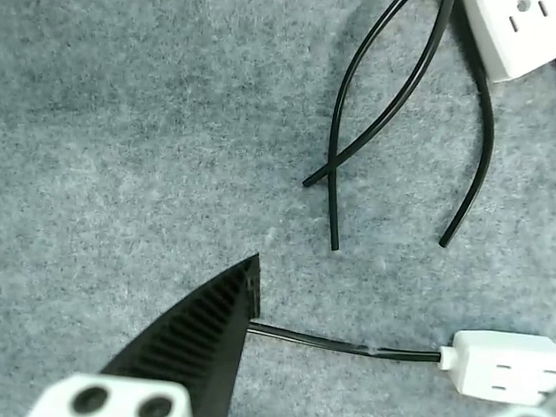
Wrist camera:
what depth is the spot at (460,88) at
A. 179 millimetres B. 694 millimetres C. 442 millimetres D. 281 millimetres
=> A
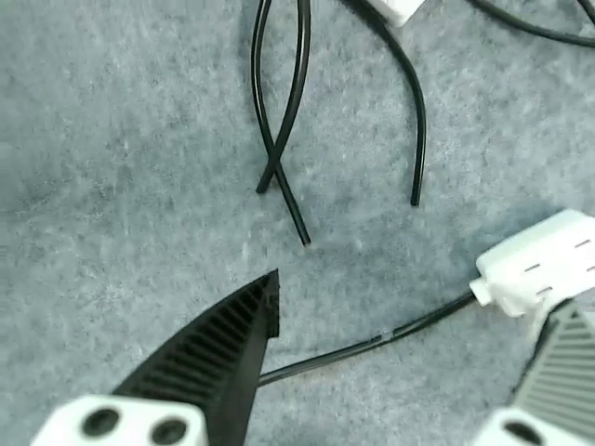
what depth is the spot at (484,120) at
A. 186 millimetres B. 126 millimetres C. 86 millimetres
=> A
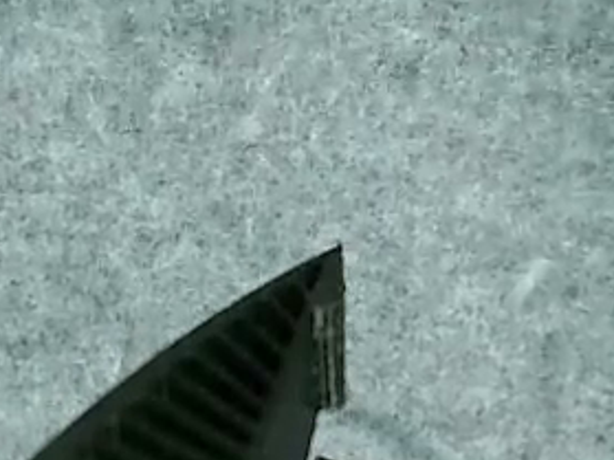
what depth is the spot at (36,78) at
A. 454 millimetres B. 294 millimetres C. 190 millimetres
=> C
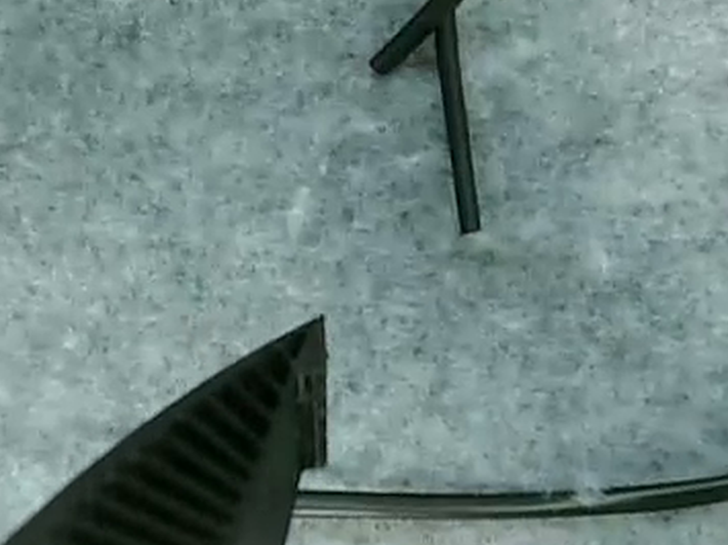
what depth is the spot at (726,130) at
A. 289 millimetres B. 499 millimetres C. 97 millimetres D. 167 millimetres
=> D
